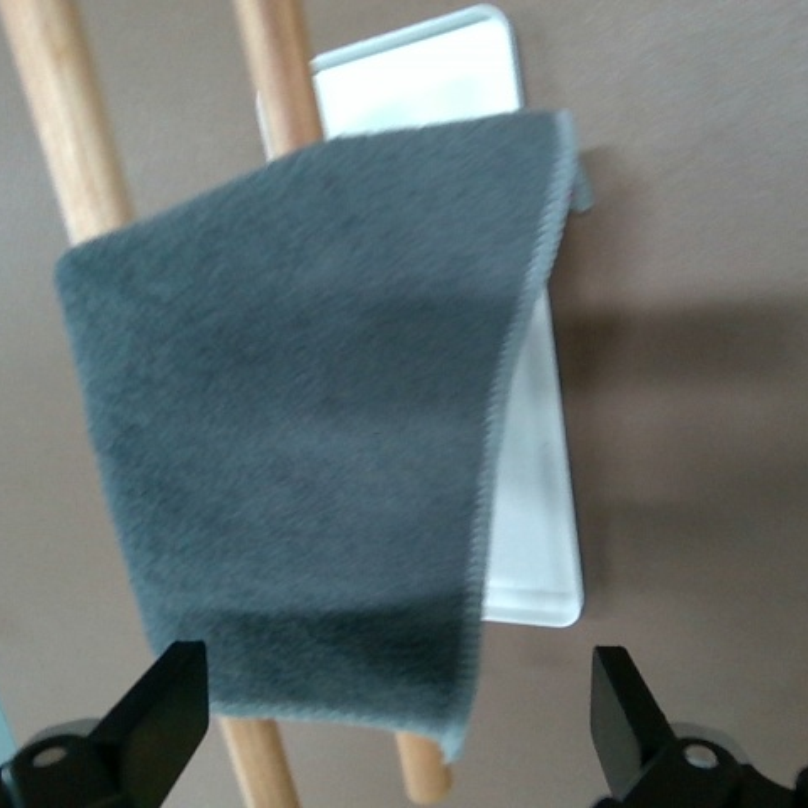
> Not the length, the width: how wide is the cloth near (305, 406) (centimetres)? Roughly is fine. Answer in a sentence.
The physical width of the cloth near (305, 406) comes out to 10 cm.
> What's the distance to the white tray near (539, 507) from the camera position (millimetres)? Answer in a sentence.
The depth of the white tray near (539, 507) is 271 mm.
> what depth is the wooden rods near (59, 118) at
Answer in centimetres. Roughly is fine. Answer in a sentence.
The wooden rods near (59, 118) sits 14 cm from the camera.
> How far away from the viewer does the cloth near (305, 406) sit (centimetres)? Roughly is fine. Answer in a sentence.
The camera sees the cloth near (305, 406) at a depth of 16 cm.
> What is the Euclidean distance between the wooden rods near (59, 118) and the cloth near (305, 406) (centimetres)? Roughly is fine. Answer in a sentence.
The Euclidean distance from the wooden rods near (59, 118) to the cloth near (305, 406) measures 8 cm.
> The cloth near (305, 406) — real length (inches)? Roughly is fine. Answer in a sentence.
The actual length of the cloth near (305, 406) is close to 6 in.
